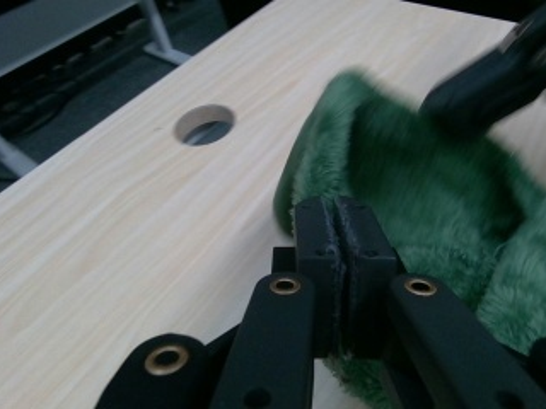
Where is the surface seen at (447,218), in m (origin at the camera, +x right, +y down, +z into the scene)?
(0.082, 0.007, 0.167)

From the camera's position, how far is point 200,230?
0.24 m

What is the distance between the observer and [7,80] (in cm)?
163.2

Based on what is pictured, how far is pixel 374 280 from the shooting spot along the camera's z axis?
75 mm

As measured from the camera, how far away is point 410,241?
165 millimetres

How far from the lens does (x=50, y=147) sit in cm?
144.2

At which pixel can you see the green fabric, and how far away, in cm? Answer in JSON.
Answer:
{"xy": [447, 196], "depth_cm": 16.8}

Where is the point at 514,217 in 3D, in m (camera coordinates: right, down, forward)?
(0.114, 0.006, 0.166)

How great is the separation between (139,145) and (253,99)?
9.9cm

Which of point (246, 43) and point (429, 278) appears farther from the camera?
point (246, 43)

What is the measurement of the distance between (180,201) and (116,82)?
5.279ft

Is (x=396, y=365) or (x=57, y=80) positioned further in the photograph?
(x=57, y=80)

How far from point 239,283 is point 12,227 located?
172 mm

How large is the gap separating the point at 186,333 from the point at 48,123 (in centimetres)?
164.0

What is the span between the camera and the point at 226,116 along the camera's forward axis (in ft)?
1.04

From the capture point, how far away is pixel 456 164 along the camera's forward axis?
0.17 m

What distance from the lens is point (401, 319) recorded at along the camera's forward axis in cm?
6.3

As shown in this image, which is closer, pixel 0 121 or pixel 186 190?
pixel 186 190
